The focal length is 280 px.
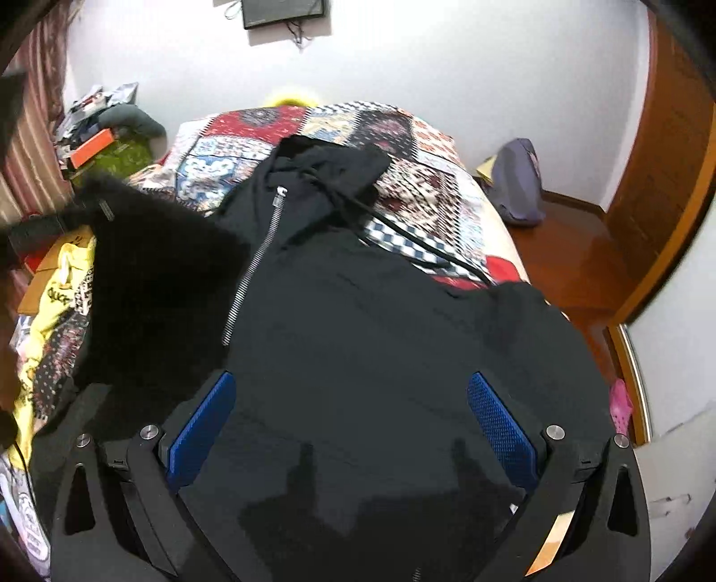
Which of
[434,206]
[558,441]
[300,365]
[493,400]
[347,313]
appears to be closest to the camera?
[558,441]

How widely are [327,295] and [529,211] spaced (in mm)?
1294

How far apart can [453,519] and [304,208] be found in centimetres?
34.7

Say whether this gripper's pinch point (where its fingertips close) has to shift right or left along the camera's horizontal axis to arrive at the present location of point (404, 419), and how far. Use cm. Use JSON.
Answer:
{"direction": "right", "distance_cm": 4.1}

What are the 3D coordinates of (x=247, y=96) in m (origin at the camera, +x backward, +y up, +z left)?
(-1.109, 1.062, 0.550)

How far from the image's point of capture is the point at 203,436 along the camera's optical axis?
77 mm

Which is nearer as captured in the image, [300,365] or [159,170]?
[300,365]

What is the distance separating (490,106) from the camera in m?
1.03

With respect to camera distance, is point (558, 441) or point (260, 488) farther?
point (260, 488)

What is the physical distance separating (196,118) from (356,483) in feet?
5.89

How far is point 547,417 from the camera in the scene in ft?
0.61

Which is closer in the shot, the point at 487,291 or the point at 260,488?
the point at 260,488

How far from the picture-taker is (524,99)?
0.94 metres

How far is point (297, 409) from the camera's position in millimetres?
197

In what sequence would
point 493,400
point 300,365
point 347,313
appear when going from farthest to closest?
point 347,313 > point 300,365 > point 493,400

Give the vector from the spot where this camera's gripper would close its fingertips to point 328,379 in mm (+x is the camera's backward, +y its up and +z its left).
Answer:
(-88, -32, 19)

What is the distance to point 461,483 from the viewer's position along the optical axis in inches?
6.13

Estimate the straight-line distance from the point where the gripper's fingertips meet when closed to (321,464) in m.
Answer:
0.09

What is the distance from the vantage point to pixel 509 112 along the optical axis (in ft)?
3.38

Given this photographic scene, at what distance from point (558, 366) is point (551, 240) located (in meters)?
1.30

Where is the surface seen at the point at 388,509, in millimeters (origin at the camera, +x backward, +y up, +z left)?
(-143, -144, -26)

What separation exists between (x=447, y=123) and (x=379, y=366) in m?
1.42

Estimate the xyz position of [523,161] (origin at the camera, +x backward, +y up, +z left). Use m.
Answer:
(-1.064, 0.676, -0.872)

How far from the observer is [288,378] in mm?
216

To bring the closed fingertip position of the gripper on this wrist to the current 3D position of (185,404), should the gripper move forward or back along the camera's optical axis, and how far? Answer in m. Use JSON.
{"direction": "back", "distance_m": 0.051}

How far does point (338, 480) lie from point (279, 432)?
5.7 centimetres

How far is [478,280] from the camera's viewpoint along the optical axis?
322 millimetres
